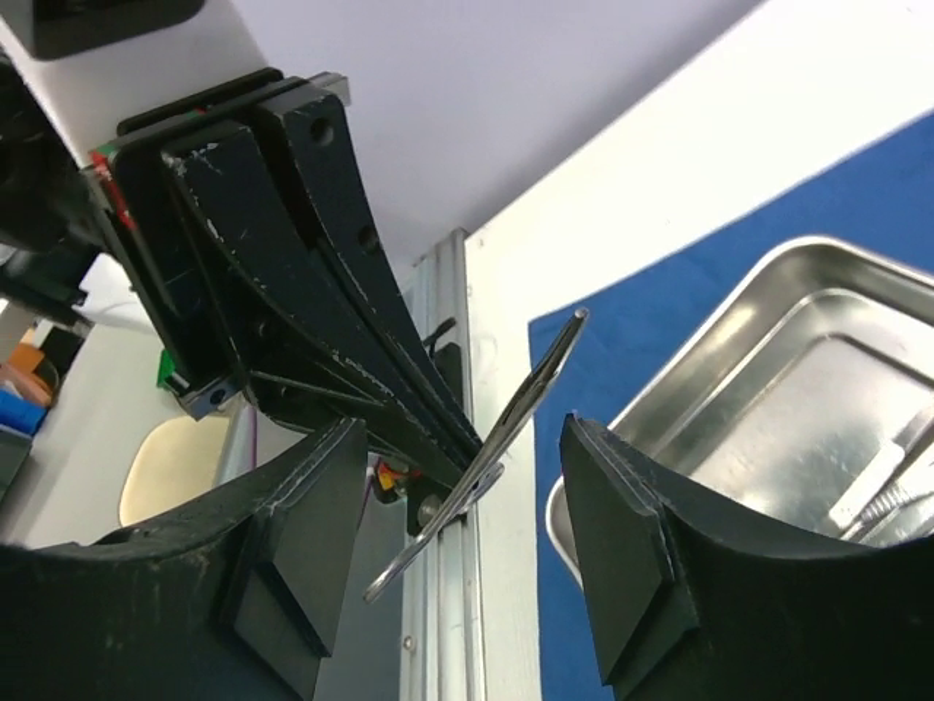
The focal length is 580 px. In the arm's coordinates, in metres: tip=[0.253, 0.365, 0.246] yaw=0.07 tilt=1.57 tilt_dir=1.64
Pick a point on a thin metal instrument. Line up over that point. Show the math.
Thin metal instrument: at (477, 478)
Going straight down, the gripper lands at: (797, 611)
Offset right in the picture ≈ -0.017 m
Offset up in the picture ≈ 0.001 m
Picture right, in the arm's axes = (cos(yaw), sin(yaw)) = (cos(0.07), sin(0.07)) = (0.998, 0.070)
Picture up, in the arm's axes = (-sin(yaw), cos(yaw)) = (-0.070, 0.998)
Move = offset right × picture right + offset up × picture up = -0.017 × (0.998, 0.070) + 0.001 × (-0.070, 0.998) = (-0.017, 0.000) m
New position = tip + move = (0.253, 0.365) + (-0.017, 0.000) = (0.236, 0.365) m
Length of the move = √((-0.017)² + 0.000²) = 0.017 m
Lined up to begin with (within 0.02 m)? 0.017 < 0.02, so yes
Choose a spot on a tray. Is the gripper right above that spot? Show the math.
Tray: at (809, 368)
Going straight down, the gripper lands at: (797, 611)
Offset right in the picture ≈ 0.053 m
Offset up in the picture ≈ 0.124 m
Picture right, in the arm's axes = (cos(yaw), sin(yaw)) = (cos(0.07), sin(0.07)) = (0.998, 0.070)
Picture up, in the arm's axes = (-sin(yaw), cos(yaw)) = (-0.070, 0.998)
Move = offset right × picture right + offset up × picture up = 0.053 × (0.998, 0.070) + 0.124 × (-0.070, 0.998) = (0.044, 0.127) m
New position = tip + move = (0.253, 0.365) + (0.044, 0.127) = (0.297, 0.492) m
Length of the move = √(0.044² + 0.127²) = 0.134 m
Lined up (within 0.02 m)? 0.134 ≥ 0.02, so no
